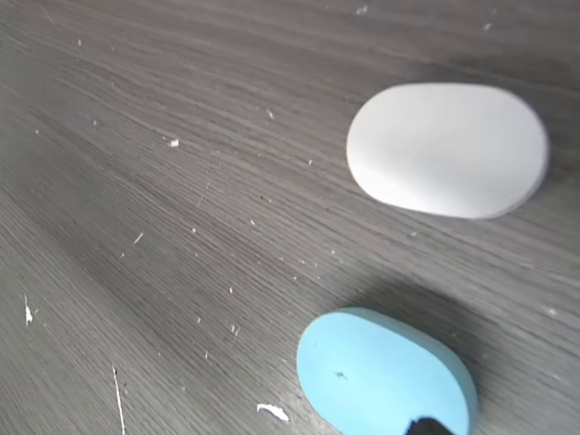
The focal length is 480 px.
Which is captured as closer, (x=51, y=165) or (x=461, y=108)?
(x=461, y=108)

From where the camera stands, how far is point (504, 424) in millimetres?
189

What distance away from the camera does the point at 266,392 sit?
231 mm

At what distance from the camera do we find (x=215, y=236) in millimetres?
244

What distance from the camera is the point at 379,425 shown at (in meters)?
0.181

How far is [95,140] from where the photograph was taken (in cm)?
29.0

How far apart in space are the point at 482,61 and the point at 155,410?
0.222 meters

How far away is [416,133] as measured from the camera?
0.173 meters

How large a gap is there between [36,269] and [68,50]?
5.94 inches

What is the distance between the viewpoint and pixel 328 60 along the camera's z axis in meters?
0.216

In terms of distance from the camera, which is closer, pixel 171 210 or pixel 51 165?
pixel 171 210

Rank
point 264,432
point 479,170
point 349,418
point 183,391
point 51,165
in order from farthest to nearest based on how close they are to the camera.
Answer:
point 51,165 > point 183,391 > point 264,432 > point 349,418 > point 479,170

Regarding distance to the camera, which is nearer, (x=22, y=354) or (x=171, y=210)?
(x=171, y=210)

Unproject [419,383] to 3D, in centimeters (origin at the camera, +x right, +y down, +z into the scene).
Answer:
(3.9, 5.0, 17.7)

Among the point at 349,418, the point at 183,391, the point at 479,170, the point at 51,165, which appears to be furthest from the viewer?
the point at 51,165

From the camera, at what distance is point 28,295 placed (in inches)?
12.81

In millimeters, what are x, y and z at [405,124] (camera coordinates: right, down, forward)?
(37, -30, 175)

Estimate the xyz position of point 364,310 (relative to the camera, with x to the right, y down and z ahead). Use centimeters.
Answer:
(2.6, 3.3, 20.0)

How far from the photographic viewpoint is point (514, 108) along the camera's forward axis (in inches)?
6.35

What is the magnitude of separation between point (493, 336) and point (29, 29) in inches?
13.77

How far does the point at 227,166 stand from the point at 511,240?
122 millimetres

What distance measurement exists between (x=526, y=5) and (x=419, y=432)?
0.143 metres

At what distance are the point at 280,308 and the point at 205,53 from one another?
0.129 meters
